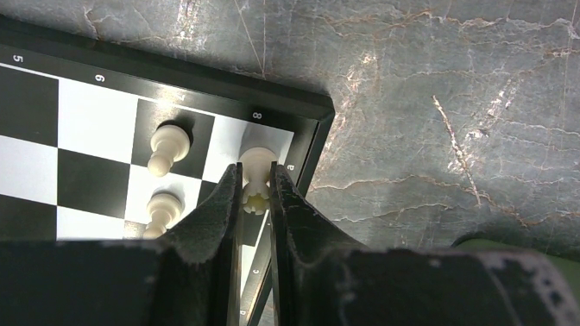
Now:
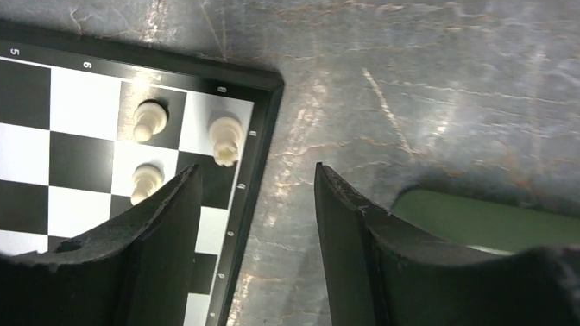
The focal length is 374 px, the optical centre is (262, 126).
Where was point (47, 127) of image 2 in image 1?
[55, 144]
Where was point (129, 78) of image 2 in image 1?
[148, 95]
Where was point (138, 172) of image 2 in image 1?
[154, 200]
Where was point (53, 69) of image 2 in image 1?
[60, 80]
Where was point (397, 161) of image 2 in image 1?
[460, 205]
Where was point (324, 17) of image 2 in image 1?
[391, 32]
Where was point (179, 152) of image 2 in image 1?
[203, 181]
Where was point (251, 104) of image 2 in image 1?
[291, 135]
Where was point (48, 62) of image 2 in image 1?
[55, 72]
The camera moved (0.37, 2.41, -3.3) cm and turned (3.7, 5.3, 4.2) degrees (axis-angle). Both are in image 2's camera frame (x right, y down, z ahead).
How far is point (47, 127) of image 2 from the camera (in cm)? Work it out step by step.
In image 1: (55, 144)
Lens distortion: small
Corrected for the turn = (55, 144) rotated by (-3.7, -5.3, -4.2) degrees = (9, 188)
Shift in y = 188 - 127 = 61 px
Pixels from centre = 188 - 126 = 62 px
Depth = (focal length * move down - pixels from centre * move ahead) / shift = (374 * 2.41 - 62 * (-3.3)) / 61 = (901.34 - (-204.6)) / 61 = 1105.94 / 61 = 18.1 cm
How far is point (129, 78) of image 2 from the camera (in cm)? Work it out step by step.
In image 1: (148, 95)
Lens distortion: small
Corrected for the turn = (148, 95) rotated by (-3.7, -5.3, -4.2) degrees = (108, 129)
Shift in y = 129 - 78 = 51 px
Pixels from centre = 129 - 126 = 3 px
Depth = (focal length * move down - pixels from centre * move ahead) / shift = (374 * 2.41 - 3 * (-3.3)) / 51 = (901.34 - (-9.9)) / 51 = 911.24 / 51 = 17.9 cm
